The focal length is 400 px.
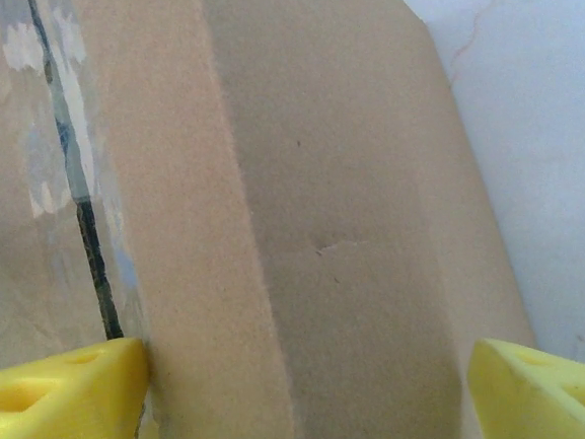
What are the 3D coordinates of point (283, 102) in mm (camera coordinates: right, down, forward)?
(-2, -22, 77)

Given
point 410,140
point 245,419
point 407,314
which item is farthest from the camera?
point 410,140

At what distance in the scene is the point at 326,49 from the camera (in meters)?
0.095

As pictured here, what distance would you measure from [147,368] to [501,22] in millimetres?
205

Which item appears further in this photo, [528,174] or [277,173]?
[528,174]

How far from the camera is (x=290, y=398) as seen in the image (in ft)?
0.196

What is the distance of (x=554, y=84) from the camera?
0.170 metres

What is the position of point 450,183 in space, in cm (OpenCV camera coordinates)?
(5.7, -1.3, 14.1)

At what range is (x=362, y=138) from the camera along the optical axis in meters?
0.095

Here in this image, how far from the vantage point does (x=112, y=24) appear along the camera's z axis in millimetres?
91

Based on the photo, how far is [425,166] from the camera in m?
0.124

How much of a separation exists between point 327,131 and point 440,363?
6.0cm

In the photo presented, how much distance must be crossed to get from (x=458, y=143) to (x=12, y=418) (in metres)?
0.172

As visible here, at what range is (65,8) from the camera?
10.8 centimetres

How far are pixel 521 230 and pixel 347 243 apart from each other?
136 millimetres

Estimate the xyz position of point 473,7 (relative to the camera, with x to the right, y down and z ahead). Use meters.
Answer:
(0.089, -0.104, 0.191)

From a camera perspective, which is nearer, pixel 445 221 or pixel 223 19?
pixel 223 19

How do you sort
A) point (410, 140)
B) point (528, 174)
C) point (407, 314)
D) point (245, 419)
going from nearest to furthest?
point (245, 419) → point (407, 314) → point (410, 140) → point (528, 174)

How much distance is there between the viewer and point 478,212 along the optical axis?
6.38 inches

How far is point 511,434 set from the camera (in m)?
0.076

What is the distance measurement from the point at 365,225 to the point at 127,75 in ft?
0.201

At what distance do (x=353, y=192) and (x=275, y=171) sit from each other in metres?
0.022

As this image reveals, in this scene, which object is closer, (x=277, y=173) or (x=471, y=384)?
(x=277, y=173)
